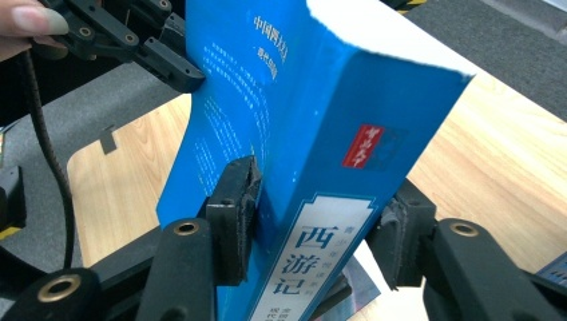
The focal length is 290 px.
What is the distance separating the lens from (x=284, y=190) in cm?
7.3

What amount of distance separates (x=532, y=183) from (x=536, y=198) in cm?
1.8

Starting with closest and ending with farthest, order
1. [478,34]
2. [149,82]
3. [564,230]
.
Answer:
[564,230], [478,34], [149,82]

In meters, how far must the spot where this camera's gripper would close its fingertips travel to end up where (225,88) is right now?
0.083

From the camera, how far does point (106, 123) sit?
1341 mm

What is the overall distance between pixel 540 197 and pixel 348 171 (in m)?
0.362

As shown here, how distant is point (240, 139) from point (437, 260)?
4.17 inches

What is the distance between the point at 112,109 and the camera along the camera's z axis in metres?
1.379

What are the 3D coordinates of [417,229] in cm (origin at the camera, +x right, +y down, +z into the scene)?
(3.4, 1.7, 7.3)

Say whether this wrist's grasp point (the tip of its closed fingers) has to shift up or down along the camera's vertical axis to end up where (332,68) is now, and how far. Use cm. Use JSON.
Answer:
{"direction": "up", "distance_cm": 2.4}

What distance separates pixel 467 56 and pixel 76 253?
1.692 metres

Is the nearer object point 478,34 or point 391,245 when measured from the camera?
point 391,245

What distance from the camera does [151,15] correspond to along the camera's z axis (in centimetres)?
20.0

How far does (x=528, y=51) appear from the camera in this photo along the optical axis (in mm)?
1132

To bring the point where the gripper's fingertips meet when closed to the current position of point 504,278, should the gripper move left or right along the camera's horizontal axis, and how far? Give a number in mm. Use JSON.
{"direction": "right", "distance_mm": 32}

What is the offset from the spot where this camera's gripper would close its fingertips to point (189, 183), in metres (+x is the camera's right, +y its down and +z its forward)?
(-0.079, 0.011, 0.104)

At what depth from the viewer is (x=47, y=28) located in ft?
0.492

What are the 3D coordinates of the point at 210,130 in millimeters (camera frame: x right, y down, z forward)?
(-46, -19, 187)

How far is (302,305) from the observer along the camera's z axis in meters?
0.104

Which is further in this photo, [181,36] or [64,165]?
[64,165]

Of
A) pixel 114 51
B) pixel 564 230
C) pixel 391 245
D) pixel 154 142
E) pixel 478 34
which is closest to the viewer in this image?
pixel 391 245

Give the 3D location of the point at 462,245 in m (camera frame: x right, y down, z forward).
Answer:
(0.039, 0.018, 0.062)

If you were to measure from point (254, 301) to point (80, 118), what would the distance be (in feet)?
5.357

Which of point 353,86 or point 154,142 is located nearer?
point 353,86

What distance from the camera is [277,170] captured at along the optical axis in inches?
2.98

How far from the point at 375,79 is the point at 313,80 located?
12 millimetres

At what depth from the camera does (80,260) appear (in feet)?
3.411
